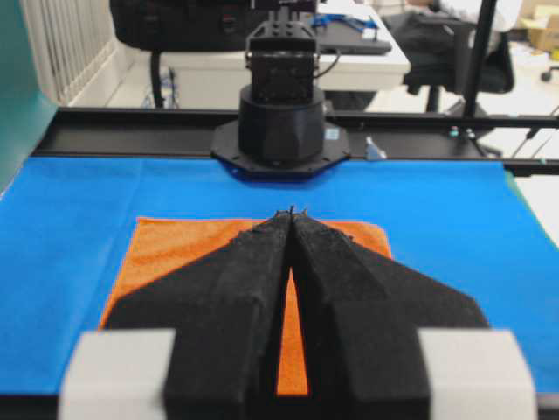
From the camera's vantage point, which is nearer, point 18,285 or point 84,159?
point 18,285

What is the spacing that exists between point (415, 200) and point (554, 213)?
172mm

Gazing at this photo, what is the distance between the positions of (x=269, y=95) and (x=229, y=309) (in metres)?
0.676

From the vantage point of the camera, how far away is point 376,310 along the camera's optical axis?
0.078 m

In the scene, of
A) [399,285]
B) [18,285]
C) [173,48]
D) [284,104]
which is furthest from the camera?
[173,48]

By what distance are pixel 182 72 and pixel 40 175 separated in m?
0.602

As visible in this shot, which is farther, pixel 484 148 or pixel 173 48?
pixel 173 48

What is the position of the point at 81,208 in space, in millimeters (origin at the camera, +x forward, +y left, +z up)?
(707, 239, -3)

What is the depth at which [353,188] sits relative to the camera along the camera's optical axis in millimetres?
748

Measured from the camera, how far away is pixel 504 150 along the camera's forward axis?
0.900 meters

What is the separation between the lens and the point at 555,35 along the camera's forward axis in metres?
3.226

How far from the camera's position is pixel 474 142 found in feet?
2.856

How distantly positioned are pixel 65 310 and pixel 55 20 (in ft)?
3.524

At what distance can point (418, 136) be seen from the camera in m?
0.887

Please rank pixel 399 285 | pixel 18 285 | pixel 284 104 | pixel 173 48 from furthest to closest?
pixel 173 48
pixel 284 104
pixel 18 285
pixel 399 285

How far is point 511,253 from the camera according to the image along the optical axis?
626mm

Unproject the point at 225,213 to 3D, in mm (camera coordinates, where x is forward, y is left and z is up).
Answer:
(695, 55, -9)

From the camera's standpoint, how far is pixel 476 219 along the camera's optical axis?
26.98 inches

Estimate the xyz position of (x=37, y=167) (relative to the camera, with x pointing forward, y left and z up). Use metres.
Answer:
(0.801, 0.336, 0.056)

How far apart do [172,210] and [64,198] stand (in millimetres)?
151

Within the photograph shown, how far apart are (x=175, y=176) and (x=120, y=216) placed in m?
0.114

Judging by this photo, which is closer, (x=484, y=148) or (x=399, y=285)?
(x=399, y=285)

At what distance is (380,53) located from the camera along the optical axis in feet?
4.336
